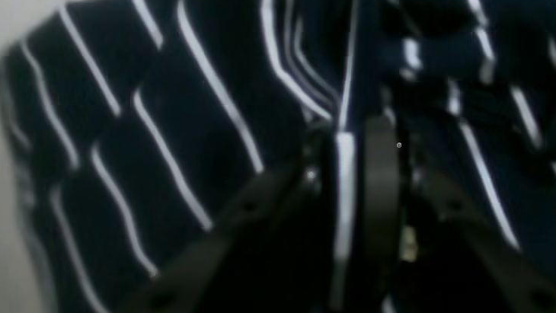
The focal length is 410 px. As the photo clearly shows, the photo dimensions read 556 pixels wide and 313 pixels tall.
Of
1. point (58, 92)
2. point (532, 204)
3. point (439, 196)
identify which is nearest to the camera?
point (439, 196)

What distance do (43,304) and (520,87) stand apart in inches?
9.10

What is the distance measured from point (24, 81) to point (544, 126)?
8.59 inches

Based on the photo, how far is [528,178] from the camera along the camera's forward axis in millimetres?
122

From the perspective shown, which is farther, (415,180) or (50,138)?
(50,138)

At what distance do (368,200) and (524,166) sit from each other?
0.218ft

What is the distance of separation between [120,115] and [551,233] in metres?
0.175

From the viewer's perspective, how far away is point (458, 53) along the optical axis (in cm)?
12.9

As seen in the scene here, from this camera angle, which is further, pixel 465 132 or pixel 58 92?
pixel 58 92

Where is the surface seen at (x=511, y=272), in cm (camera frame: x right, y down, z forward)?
(3.8, 1.9, 6.1)

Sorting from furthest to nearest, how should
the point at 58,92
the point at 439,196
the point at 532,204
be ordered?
the point at 58,92 → the point at 532,204 → the point at 439,196

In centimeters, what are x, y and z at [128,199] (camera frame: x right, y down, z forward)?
(-6.0, 1.8, 18.4)

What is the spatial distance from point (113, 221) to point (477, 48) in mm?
161

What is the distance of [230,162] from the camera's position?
0.157m

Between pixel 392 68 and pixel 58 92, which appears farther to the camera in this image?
pixel 58 92

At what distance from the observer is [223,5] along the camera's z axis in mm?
165

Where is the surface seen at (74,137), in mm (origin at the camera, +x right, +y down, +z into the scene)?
(-88, -8, 203)

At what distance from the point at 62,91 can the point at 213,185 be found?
9.1 centimetres

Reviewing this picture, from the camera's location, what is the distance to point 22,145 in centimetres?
21.4

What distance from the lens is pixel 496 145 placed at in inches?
4.85

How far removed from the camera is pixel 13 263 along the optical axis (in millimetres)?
226

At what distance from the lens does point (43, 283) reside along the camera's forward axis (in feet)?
0.708

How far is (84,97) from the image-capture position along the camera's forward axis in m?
0.201
